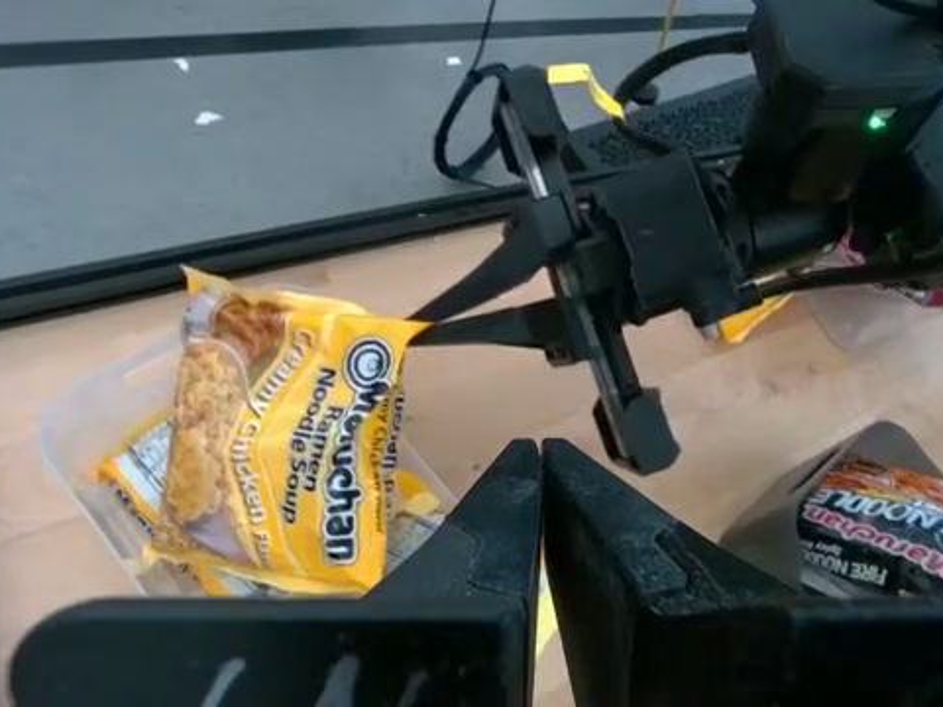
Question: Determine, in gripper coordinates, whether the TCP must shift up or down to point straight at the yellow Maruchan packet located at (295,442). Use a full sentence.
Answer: In the end effector's frame, pointing straight at the yellow Maruchan packet located at (295,442) requires the gripper to move down.

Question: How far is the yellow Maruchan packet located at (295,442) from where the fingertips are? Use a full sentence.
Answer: Distance from the claw tips to the yellow Maruchan packet located at (295,442) is estimated at 0.191 meters.

